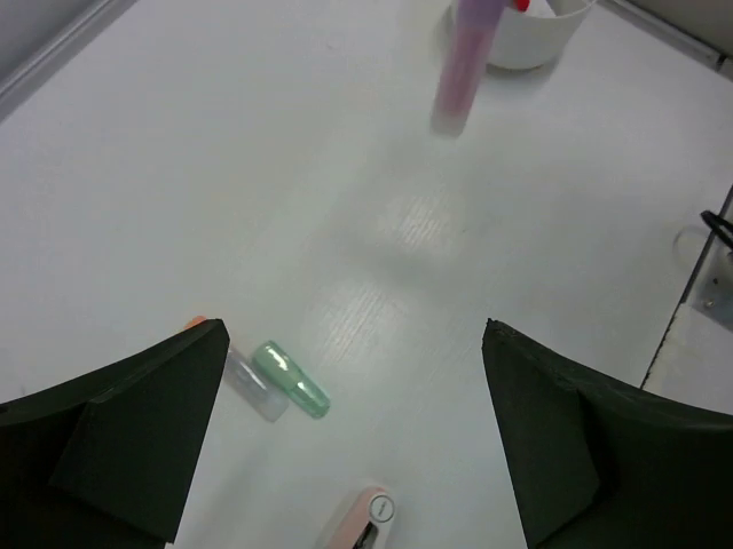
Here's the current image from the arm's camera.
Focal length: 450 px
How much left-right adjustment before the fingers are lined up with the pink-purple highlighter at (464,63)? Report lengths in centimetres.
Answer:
Just about 6 cm right.
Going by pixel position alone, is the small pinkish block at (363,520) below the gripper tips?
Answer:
Yes.
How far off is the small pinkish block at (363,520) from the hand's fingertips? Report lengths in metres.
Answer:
About 0.29 m straight-line.
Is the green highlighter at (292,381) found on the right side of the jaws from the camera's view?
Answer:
no
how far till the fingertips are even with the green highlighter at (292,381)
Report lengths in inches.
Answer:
Looks like 4 in.
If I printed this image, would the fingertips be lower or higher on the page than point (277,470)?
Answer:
The fingertips are higher in the image.
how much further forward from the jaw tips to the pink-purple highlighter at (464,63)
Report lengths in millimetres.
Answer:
About 185 mm along the axis.
